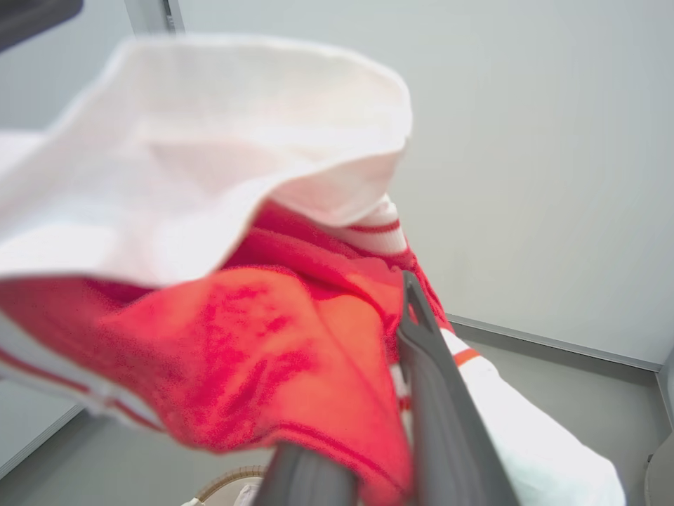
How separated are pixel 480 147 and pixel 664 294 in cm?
37.4

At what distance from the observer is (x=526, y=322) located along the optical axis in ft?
2.049

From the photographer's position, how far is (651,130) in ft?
1.324

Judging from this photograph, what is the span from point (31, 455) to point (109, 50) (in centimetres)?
68.8

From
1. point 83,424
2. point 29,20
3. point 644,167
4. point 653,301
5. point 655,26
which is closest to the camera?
point 29,20

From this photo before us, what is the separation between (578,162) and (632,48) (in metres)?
0.150

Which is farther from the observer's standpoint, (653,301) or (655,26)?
(653,301)

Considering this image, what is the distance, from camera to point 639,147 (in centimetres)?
41.9

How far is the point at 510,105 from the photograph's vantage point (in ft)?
1.543

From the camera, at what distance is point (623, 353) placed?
0.562 meters

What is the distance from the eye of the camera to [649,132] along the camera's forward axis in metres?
0.406

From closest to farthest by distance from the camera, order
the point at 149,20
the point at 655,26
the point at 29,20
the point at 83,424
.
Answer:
the point at 29,20, the point at 655,26, the point at 149,20, the point at 83,424

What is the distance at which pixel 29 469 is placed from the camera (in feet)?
1.979

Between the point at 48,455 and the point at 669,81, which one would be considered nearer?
the point at 669,81

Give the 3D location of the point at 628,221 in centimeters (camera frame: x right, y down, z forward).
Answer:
(43.3, -4.7, 46.6)

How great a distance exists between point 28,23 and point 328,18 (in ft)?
1.711

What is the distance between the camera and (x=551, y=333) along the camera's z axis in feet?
2.007

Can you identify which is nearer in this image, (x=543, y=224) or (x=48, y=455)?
(x=543, y=224)

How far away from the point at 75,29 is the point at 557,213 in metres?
0.757

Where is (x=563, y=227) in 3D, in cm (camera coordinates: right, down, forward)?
(36.0, -4.1, 51.4)

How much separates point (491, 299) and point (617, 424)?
29.6 cm

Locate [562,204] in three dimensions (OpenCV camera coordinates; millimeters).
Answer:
(347, -76, 499)

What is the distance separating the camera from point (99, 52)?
1.752 ft
